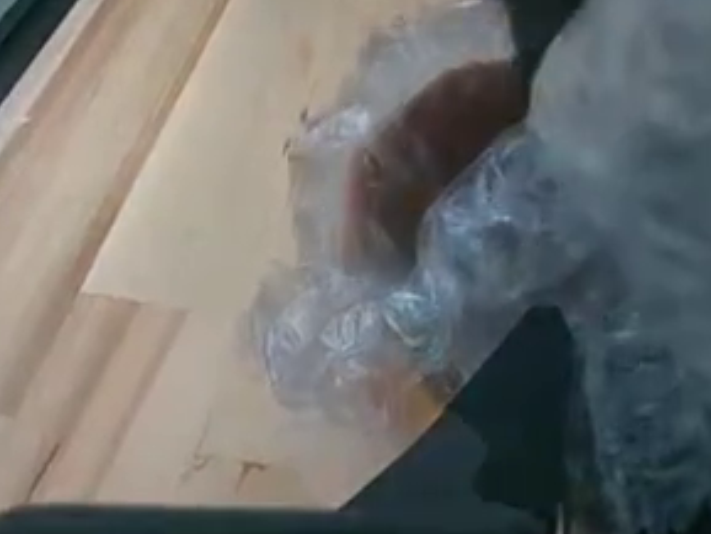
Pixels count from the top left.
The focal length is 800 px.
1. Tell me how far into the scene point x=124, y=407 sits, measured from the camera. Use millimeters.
199 millimeters
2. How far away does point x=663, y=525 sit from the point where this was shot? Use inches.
2.6 inches
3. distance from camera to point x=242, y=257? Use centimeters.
22.2 centimeters
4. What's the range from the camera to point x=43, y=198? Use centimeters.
23.2 centimeters
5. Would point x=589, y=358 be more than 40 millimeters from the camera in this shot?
Yes
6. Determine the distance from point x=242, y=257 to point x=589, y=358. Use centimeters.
14.8 centimeters
